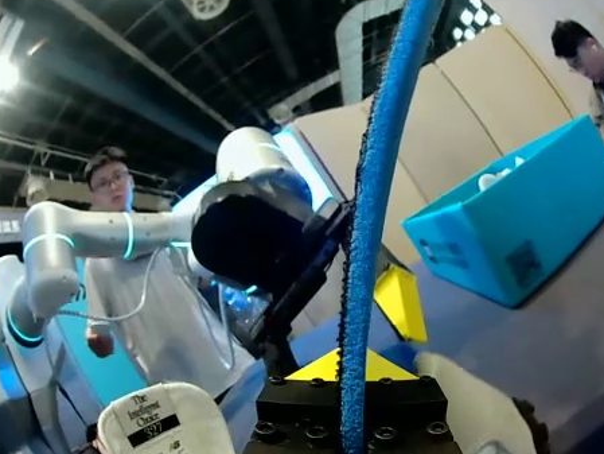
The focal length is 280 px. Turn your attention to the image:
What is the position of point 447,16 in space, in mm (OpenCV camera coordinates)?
(2493, -4123, 3788)

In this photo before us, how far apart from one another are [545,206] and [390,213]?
1.790 meters

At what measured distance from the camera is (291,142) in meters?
1.936

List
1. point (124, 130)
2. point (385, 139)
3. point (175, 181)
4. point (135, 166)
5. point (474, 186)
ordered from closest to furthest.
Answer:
point (385, 139) < point (474, 186) < point (124, 130) < point (135, 166) < point (175, 181)

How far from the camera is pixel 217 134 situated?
578.7cm

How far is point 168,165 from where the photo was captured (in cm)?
602.5

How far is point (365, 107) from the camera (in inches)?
89.20

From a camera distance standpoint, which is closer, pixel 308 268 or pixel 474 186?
pixel 308 268

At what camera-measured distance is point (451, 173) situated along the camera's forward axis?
204.8 cm

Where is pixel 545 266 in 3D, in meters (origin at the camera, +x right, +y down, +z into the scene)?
(0.283, 0.042, 0.241)

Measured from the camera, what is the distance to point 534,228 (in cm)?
24.6

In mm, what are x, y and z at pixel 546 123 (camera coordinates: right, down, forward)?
(1982, -942, 1599)

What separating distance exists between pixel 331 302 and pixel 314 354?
1.503 metres

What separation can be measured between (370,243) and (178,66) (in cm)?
521.5

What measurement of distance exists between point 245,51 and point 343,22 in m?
1.833

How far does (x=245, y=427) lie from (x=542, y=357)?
1.538ft

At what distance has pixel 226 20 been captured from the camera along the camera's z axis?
139.15 inches

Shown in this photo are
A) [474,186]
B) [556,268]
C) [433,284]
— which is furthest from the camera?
[474,186]

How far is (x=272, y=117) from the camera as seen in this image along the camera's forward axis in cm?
603.9

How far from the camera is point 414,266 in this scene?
77.8 cm

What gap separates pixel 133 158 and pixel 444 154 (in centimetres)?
576.4

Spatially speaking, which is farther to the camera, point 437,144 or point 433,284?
point 437,144

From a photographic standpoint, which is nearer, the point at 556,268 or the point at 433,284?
the point at 556,268
